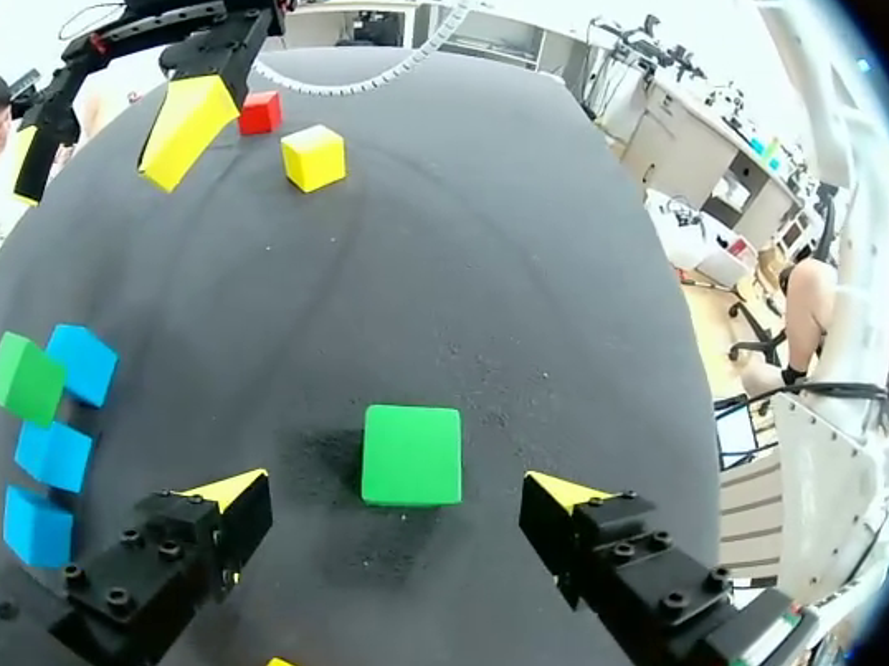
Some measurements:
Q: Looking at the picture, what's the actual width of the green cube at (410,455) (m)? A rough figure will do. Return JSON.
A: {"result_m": 0.03}
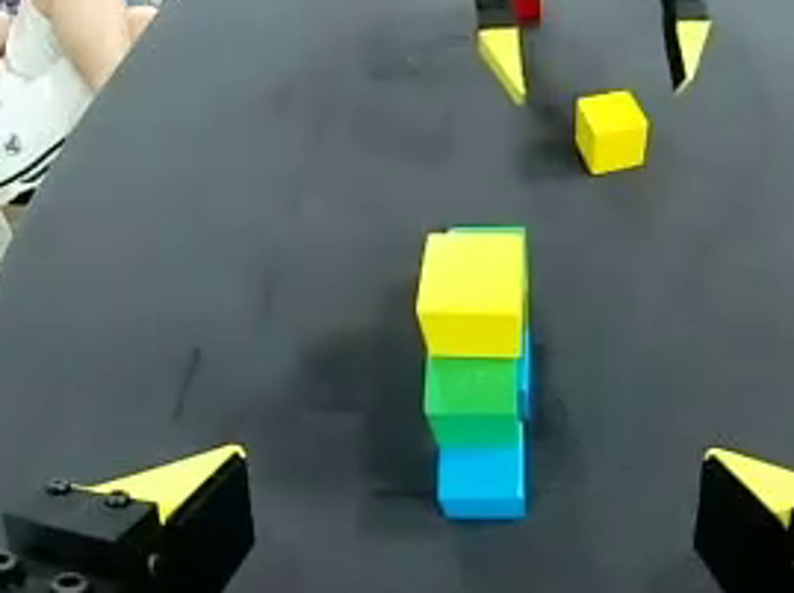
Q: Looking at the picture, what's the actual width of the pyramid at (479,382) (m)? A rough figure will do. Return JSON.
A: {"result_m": 0.04}
